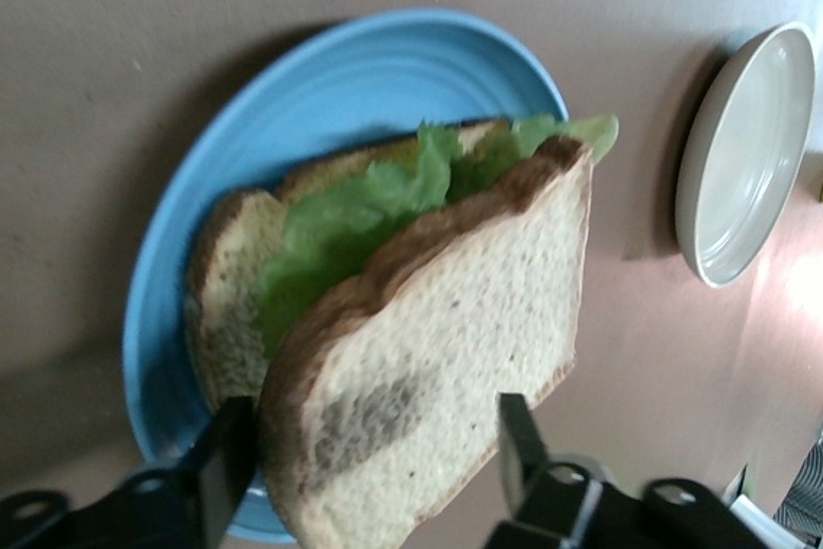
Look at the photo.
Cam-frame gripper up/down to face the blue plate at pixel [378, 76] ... up
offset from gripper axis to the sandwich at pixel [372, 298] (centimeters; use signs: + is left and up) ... [0.1, 3.8]
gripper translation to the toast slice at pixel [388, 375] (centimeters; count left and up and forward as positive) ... [-0.3, 1.5, -0.5]
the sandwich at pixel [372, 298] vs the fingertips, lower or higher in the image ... higher
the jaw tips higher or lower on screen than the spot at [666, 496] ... higher
